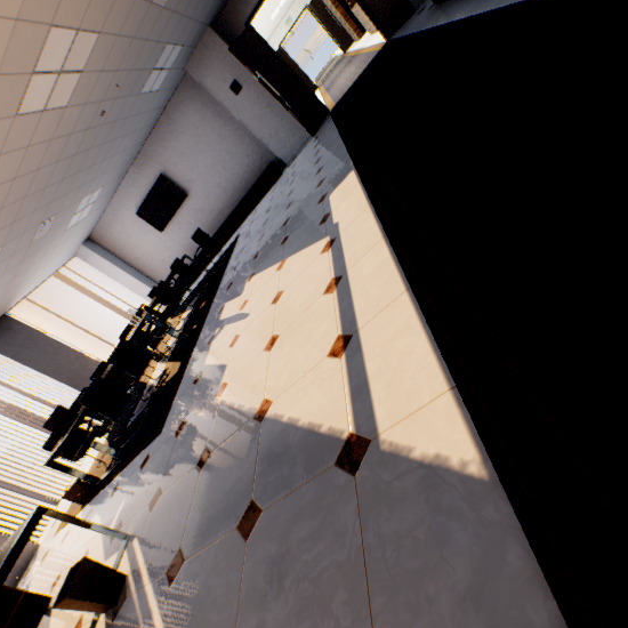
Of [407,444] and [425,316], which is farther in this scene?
[425,316]

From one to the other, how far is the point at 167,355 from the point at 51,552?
3.39 meters

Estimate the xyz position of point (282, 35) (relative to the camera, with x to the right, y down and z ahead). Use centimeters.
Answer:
(-145, -1293, 1767)

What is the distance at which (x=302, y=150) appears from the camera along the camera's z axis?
30.4ft

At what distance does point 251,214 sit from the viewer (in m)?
9.82

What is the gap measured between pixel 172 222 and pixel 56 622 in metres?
9.34

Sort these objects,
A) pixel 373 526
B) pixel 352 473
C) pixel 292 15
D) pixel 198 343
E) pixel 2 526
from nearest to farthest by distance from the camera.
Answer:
1. pixel 373 526
2. pixel 352 473
3. pixel 198 343
4. pixel 292 15
5. pixel 2 526

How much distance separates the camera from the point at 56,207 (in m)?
6.78

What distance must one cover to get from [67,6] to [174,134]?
6155 millimetres

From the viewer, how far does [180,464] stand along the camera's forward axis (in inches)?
122

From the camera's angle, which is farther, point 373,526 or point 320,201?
point 320,201

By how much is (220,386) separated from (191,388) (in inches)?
39.1

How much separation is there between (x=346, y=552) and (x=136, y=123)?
29.4 ft

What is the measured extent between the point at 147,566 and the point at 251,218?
313 inches

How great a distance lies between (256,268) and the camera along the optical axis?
5360 mm

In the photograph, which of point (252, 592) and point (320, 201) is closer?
point (252, 592)

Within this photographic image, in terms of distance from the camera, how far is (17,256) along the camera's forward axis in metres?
6.62

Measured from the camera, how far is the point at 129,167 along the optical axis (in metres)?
9.71

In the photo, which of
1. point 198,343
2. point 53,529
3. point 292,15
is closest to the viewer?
point 198,343

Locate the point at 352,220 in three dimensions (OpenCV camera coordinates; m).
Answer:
(0.35, -0.83, 3.34)

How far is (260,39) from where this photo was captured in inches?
330

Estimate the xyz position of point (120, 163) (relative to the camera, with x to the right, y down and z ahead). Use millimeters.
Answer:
(-4499, -3478, 8720)

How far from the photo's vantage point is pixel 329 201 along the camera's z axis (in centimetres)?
436
